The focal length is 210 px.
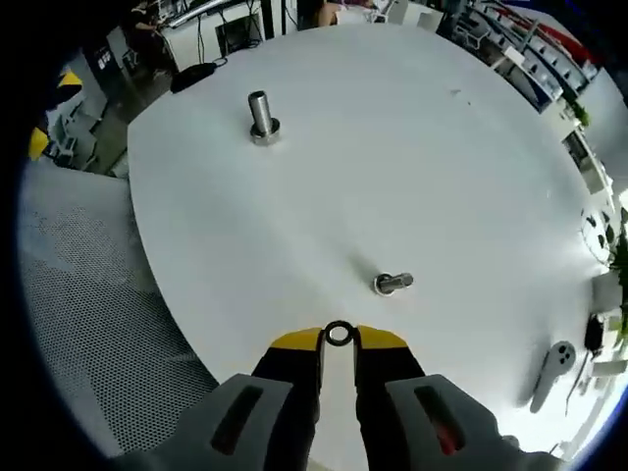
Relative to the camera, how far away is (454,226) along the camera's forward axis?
202 mm

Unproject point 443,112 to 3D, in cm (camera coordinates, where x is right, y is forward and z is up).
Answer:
(19.0, 26.5, 20.8)

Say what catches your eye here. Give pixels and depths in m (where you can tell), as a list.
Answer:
- bigger bolt (261, 118): 0.186 m
- white table (412, 147): 0.231 m
- small threaded stud (392, 284)
- grey mesh chair (88, 324)
- small metal washer (328, 333)

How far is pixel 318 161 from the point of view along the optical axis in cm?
21.5

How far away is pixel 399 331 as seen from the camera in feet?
0.55

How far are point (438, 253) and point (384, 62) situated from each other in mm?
398

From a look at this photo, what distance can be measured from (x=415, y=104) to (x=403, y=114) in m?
0.05

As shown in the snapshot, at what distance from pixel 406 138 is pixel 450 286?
0.610ft

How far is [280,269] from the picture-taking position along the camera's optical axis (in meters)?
0.18

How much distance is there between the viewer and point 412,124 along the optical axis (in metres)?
0.24

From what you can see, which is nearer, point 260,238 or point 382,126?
point 260,238

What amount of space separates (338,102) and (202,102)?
23.4cm

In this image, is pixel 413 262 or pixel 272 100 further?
pixel 272 100

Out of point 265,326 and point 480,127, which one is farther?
point 480,127

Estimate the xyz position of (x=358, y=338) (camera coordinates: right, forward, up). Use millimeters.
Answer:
(13, 87, -47)

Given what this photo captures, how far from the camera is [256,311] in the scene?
0.550 ft

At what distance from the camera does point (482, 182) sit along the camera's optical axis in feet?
0.74

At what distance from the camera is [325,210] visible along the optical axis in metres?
0.20
